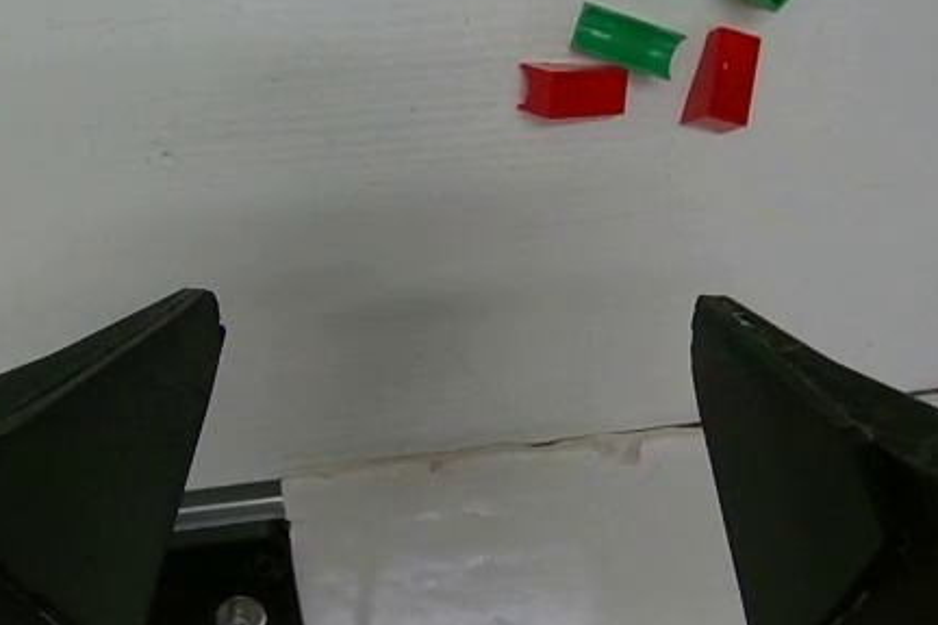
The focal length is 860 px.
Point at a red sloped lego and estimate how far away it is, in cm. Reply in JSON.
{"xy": [721, 90], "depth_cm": 29.0}
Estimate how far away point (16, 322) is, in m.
0.301
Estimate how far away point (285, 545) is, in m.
0.339
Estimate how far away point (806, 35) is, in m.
0.302
